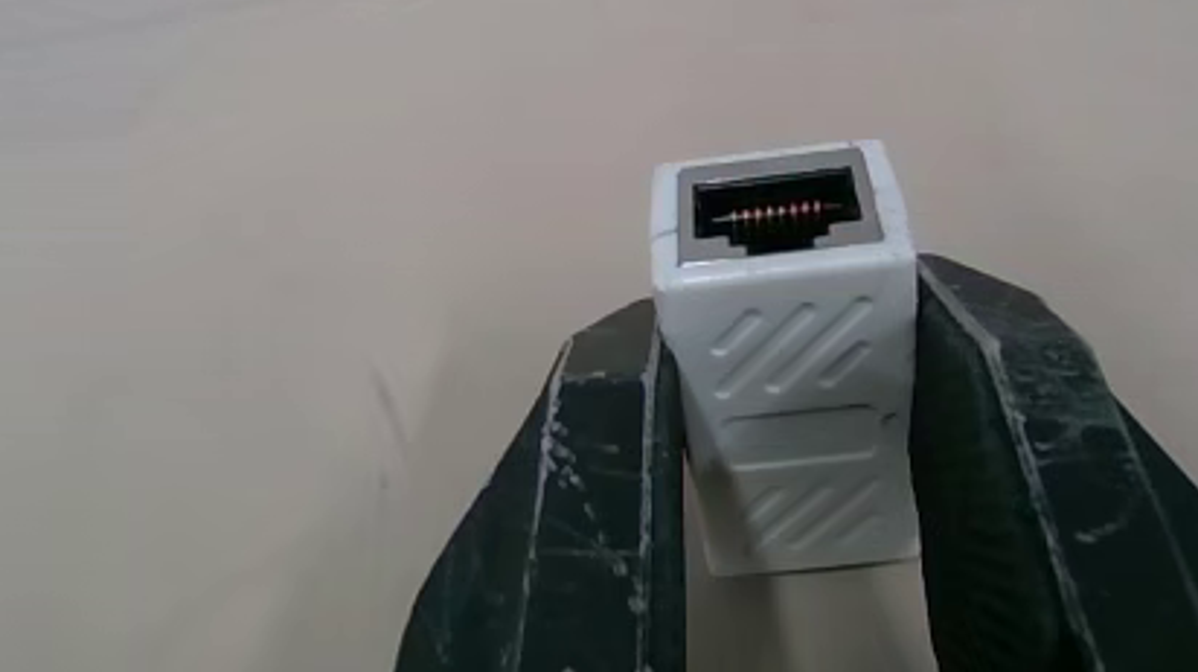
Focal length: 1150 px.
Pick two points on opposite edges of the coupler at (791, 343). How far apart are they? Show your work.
Actual span ≈ 3.7 cm
Edge pixels: (773, 151), (814, 568)
Apparent span = sqrt((814 - 773)^2 + (568 - 151)^2) = 419 px
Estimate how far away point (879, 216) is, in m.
0.088
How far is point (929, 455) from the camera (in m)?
0.086
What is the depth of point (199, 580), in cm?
11.1
